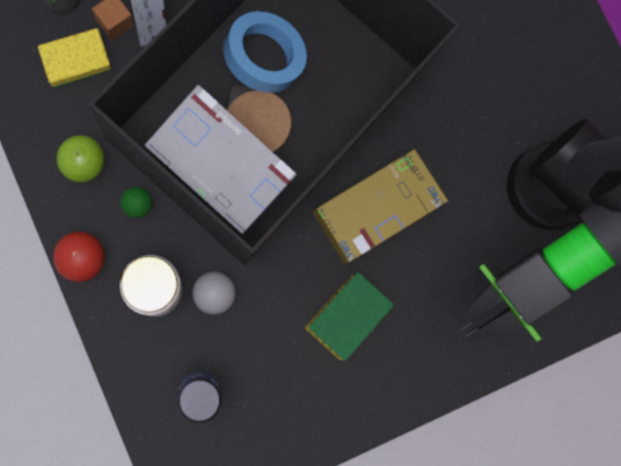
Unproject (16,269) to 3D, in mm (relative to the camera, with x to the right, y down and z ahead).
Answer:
(-735, 92, 1868)

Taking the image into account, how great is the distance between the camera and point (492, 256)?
43.30 inches

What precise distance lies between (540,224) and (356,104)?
11.96 inches

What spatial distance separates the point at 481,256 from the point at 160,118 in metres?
0.49

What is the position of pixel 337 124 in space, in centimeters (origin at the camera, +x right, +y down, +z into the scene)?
(3.8, -15.4, 108.9)

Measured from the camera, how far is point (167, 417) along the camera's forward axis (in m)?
1.01

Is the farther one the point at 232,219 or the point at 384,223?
the point at 384,223

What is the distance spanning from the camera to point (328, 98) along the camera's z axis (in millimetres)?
1092

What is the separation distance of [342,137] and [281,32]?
0.17 metres

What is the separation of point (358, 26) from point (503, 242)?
370 millimetres

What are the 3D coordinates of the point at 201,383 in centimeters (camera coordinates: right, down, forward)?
(-12.7, 17.6, 89.0)

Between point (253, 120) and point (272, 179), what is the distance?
5.63 inches

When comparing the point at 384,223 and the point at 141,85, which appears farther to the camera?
the point at 384,223

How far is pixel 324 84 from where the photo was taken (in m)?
1.09

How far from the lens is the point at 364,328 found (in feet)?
3.35

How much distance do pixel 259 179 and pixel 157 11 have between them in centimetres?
25.5

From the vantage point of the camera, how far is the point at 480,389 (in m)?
1.07

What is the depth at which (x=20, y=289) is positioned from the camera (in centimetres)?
186.3

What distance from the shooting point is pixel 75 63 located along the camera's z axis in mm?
1022

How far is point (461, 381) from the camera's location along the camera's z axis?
1.07m
